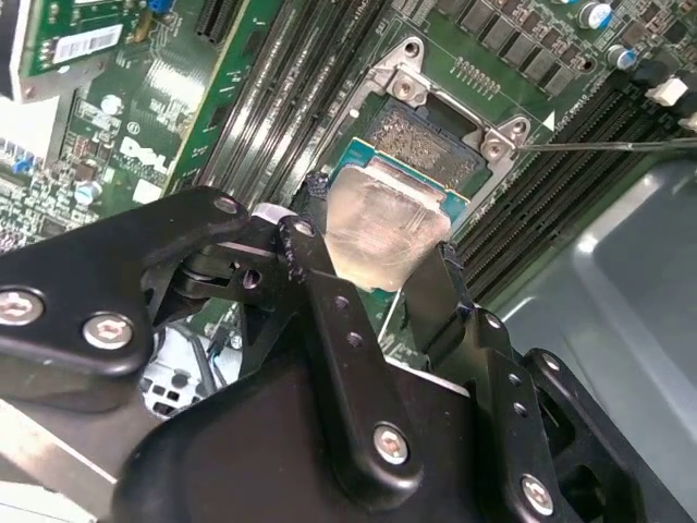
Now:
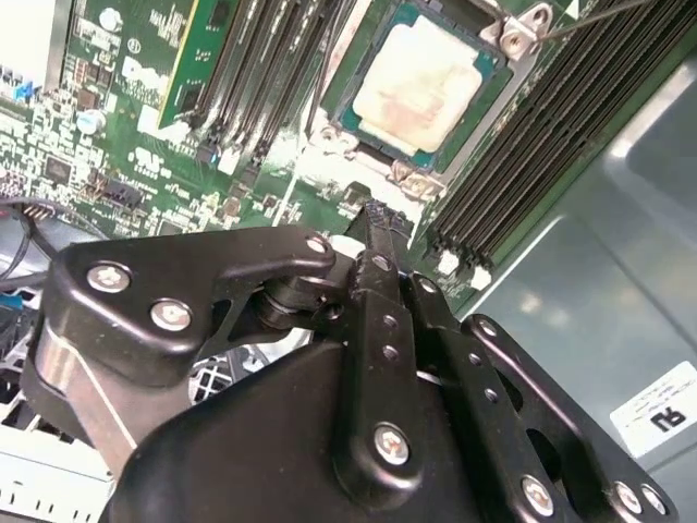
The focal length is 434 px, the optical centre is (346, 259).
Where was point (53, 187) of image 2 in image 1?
hidden
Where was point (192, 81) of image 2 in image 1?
[188, 172]
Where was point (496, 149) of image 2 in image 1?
[475, 235]
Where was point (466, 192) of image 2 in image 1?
hidden
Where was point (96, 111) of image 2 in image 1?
[93, 182]
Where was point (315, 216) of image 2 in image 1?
hidden
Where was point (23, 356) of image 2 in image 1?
hidden
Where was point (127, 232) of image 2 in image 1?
hidden
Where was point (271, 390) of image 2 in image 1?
on the gripper
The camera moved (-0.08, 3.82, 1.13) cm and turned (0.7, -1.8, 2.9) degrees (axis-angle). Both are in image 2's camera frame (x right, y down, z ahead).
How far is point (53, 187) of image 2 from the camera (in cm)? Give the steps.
Same point in image 1: hidden, so can't triangulate
Depth ≈ 21.1 cm
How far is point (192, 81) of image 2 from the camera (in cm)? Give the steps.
Same point in image 1: (188, 172)
Lens distortion: small
With the camera's turn undone = (188, 172) rotated by (-0.7, 1.8, -2.9) degrees = (200, 186)
Disparity in y = 186 - 81 = 105 px
Pixels from centre = 186 - 259 = -73 px
Depth = (focal length · move down - pixels from centre · move ahead) / disparity = (434 · 3.82 - (-73) · 1.13) / 105 = (1657.88 - (-82.49)) / 105 = 1740.37 / 105 = 16.6 cm
